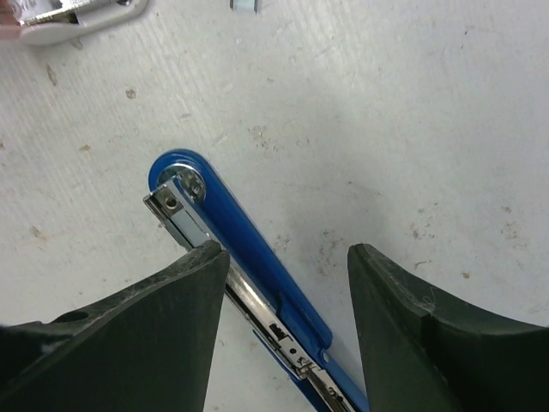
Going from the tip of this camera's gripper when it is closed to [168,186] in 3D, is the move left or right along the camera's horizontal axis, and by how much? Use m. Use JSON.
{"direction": "left", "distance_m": 0.058}

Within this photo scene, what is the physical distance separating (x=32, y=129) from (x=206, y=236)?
0.400 ft

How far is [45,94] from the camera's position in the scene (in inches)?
8.41

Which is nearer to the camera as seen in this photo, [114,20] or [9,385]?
[9,385]

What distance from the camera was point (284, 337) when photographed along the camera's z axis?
0.694ft

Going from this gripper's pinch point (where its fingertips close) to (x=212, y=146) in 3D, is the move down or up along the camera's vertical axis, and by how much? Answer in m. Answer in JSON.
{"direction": "up", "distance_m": 0.052}

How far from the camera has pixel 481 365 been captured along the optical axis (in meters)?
0.05

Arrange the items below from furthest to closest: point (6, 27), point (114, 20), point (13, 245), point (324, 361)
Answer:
point (13, 245)
point (324, 361)
point (114, 20)
point (6, 27)

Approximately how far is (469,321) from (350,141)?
0.15 m

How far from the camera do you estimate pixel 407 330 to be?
0.251ft

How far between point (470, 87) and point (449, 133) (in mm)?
25

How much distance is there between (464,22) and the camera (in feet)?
0.60

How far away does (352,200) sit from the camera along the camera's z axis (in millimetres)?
213

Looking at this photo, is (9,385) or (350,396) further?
(350,396)

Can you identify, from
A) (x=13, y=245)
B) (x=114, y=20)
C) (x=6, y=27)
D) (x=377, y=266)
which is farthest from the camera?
(x=13, y=245)

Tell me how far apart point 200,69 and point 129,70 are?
0.129 ft

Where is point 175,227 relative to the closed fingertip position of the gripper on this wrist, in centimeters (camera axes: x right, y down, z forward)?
(-5.6, -0.7, 4.8)

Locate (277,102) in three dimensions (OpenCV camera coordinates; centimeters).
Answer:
(0.2, -5.6, 20.2)

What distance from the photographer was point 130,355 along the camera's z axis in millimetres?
65

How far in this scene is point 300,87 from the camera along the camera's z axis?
199 mm

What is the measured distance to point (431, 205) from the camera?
8.23 inches

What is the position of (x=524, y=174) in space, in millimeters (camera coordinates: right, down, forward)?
(139, -17, 199)

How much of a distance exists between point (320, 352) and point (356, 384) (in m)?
0.04

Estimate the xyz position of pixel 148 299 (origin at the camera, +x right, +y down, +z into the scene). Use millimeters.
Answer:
(-29, 21, 87)

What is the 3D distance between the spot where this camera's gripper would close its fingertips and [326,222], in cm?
7.4

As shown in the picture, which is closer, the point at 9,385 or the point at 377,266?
the point at 9,385

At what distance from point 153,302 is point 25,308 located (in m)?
0.22
